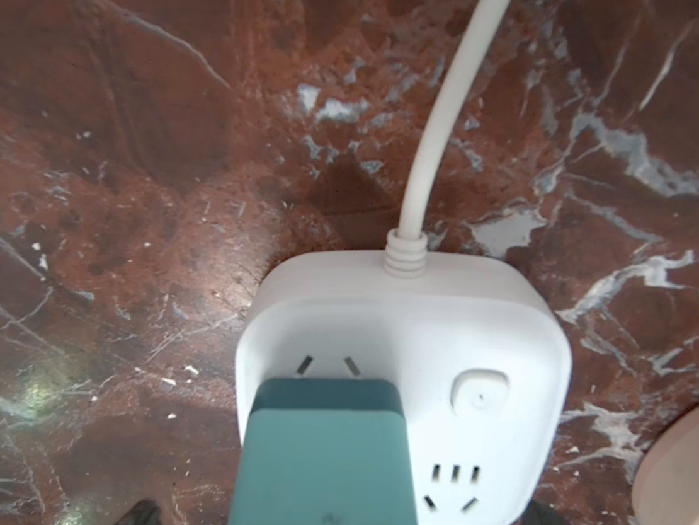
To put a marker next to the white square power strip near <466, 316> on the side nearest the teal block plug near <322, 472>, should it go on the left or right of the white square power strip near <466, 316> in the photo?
Left.
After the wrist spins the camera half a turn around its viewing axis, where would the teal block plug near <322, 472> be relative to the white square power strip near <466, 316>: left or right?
Right.
